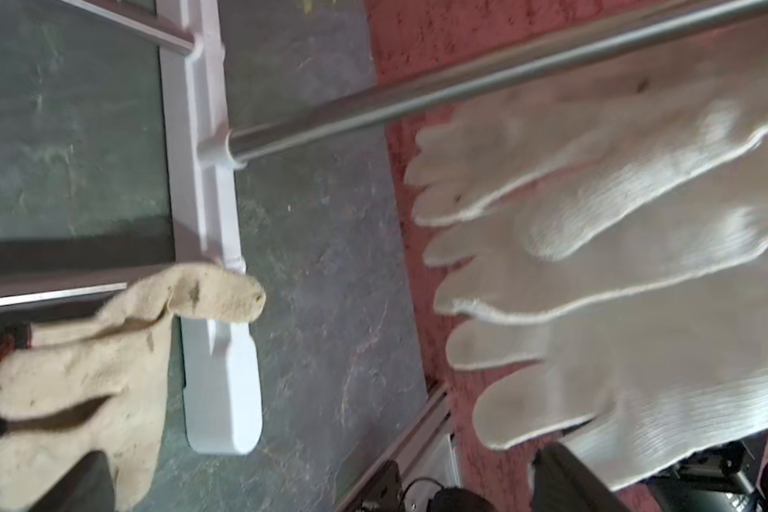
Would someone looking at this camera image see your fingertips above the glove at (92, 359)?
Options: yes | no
no
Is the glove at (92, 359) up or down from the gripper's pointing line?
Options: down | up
down
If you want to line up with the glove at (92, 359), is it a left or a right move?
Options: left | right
left
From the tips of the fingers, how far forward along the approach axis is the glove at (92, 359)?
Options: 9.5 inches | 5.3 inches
5.3 inches
